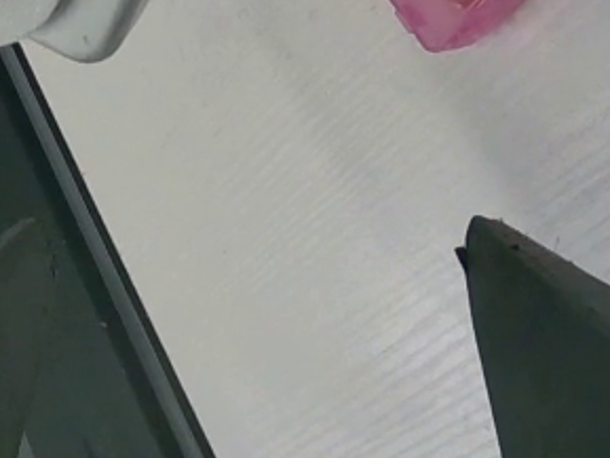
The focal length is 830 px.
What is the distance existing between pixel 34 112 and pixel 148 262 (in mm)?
117

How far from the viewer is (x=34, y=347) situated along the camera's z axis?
0.462 feet

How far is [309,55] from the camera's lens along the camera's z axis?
0.276 m

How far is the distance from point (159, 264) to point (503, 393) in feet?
0.826

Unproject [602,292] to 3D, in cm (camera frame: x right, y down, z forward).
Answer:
(3.8, 0.8, 11.0)

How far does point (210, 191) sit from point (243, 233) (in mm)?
24

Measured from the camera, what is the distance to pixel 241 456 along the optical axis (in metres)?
0.353

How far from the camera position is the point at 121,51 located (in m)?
0.354

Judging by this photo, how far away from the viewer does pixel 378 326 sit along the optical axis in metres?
0.281

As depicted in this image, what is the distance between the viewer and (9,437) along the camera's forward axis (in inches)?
5.01

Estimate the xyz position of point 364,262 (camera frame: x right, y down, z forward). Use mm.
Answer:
(19, 11, 279)

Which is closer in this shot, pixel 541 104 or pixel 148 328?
pixel 541 104

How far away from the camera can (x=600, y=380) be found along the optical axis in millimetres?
96

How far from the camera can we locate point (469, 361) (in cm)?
25.8

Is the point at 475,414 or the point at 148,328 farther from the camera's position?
the point at 148,328

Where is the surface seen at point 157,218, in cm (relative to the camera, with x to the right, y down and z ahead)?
(-6.5, -0.5, 36.0)

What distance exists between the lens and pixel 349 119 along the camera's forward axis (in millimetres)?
270

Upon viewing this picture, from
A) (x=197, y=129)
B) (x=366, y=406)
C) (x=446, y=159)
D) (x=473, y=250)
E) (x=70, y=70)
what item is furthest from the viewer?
(x=70, y=70)

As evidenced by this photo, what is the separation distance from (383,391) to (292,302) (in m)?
0.047

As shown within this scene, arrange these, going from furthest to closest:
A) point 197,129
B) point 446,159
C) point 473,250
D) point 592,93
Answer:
point 197,129, point 446,159, point 592,93, point 473,250

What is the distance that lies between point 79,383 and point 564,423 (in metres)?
0.363

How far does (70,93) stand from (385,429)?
8.56 inches

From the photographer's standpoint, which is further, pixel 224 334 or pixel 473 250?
pixel 224 334
